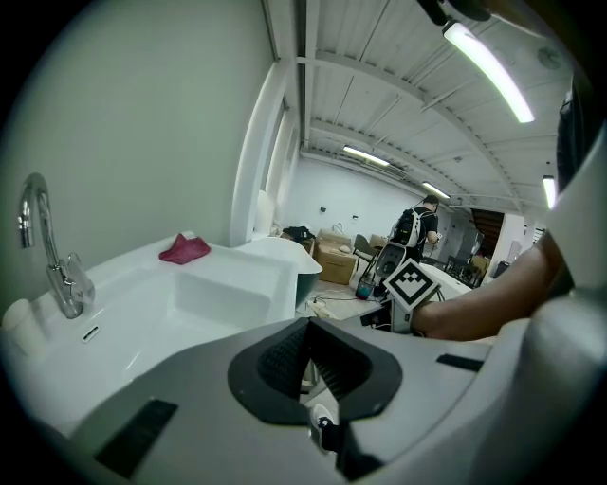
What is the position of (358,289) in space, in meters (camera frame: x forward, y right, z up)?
(1.956, 0.734, -0.640)

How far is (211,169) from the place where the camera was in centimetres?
79.6

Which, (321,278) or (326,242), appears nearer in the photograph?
(321,278)

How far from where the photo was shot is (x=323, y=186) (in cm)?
415.8

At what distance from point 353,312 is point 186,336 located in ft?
5.477

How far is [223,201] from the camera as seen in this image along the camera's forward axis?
1085 mm

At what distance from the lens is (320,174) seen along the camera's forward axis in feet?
13.369

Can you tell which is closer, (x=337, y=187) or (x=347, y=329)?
(x=347, y=329)

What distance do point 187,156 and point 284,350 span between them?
94.0 cm

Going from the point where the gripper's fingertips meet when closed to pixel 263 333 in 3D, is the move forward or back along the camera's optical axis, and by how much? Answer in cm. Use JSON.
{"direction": "back", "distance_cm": 3.1}

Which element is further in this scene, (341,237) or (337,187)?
(337,187)

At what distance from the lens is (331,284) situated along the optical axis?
2107mm

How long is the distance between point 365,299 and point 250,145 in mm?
2331

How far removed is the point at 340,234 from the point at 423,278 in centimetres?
243.1

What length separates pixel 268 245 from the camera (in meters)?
1.510

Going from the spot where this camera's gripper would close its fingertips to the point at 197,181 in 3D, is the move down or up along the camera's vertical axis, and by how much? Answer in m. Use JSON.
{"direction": "up", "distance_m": 0.443}

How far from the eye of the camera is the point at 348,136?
2707mm

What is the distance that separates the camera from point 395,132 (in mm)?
2164

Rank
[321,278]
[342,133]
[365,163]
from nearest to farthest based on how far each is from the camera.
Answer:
[321,278] < [342,133] < [365,163]

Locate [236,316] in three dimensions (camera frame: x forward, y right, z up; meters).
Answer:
(0.361, -0.202, -0.206)

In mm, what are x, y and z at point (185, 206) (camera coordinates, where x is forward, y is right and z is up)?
(657, -692, 218)

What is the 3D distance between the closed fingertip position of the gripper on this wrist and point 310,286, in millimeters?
891

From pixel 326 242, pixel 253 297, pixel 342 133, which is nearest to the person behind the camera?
pixel 253 297

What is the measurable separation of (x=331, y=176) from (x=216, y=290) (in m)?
4.478

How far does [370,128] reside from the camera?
7.707 feet

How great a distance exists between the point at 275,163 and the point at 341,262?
6.287 feet

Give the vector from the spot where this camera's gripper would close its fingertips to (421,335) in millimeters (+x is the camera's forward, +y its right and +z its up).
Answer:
(52, 167, -86)
